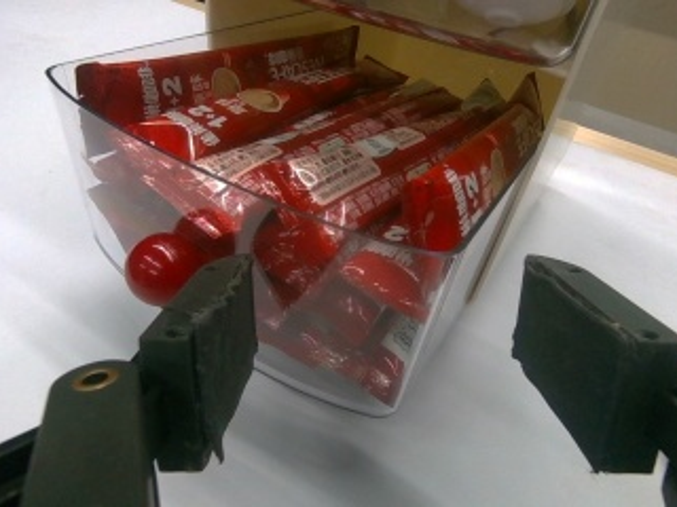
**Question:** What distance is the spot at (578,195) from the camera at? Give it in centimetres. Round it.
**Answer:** 27 centimetres

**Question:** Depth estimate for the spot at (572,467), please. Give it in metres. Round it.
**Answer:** 0.14 metres

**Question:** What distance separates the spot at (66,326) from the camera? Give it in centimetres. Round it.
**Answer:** 16 centimetres

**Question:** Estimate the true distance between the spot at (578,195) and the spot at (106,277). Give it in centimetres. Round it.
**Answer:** 26 centimetres

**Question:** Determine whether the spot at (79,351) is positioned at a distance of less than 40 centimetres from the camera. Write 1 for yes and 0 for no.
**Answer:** 1

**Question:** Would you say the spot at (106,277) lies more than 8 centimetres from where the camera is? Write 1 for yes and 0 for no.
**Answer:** 1

